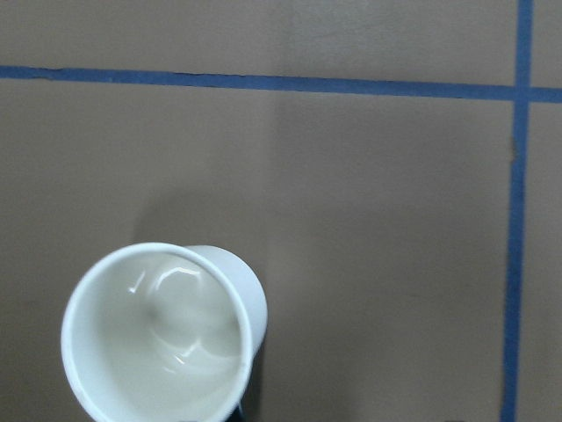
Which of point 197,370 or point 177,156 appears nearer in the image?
point 197,370

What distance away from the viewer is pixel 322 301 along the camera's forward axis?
10.72 inches

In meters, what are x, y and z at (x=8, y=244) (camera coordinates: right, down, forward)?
(-0.202, 0.026, 0.298)

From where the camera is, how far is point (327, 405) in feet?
0.880

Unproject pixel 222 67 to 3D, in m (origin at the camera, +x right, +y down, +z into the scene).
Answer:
(-0.042, -0.101, 0.289)

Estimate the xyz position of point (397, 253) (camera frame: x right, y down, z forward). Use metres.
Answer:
(0.076, 0.029, 0.269)

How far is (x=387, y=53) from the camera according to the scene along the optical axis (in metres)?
0.277

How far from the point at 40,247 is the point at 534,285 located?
34.0 cm

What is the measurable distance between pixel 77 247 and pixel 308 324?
17.4 cm

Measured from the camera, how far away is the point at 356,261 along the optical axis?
0.271m

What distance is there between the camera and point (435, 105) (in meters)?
0.272

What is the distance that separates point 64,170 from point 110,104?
0.059 meters

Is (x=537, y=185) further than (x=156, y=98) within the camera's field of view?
No

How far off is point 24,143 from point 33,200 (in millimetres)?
44

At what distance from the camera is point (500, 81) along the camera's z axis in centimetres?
26.8

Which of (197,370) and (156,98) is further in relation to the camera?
(156,98)

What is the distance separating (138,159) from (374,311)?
0.641 feet

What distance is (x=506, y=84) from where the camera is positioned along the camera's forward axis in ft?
0.878

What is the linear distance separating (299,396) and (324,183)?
144mm

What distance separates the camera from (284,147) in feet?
0.921

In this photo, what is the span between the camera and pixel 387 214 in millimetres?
271
